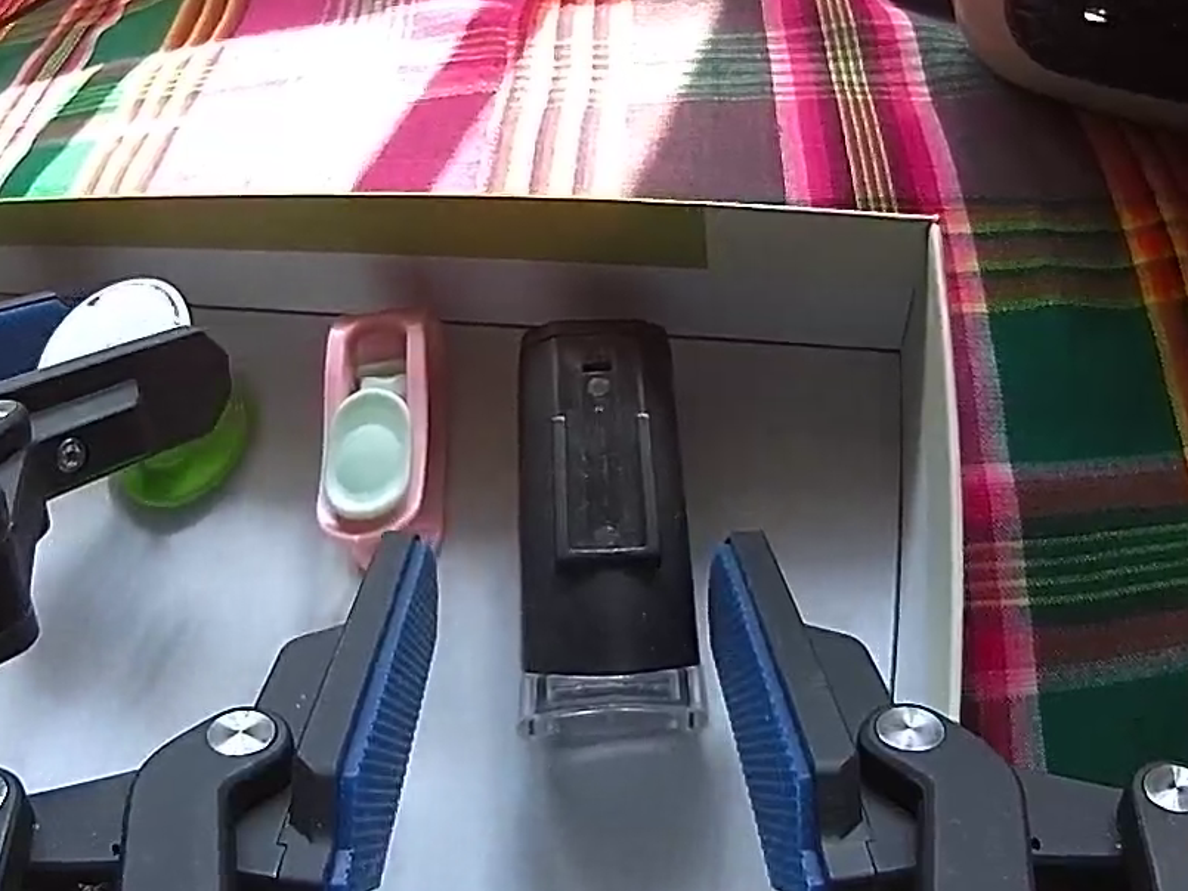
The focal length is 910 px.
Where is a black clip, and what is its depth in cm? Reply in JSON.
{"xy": [605, 507], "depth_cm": 12.8}
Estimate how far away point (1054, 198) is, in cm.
17.8
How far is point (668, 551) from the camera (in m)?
0.125
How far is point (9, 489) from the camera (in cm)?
9.3
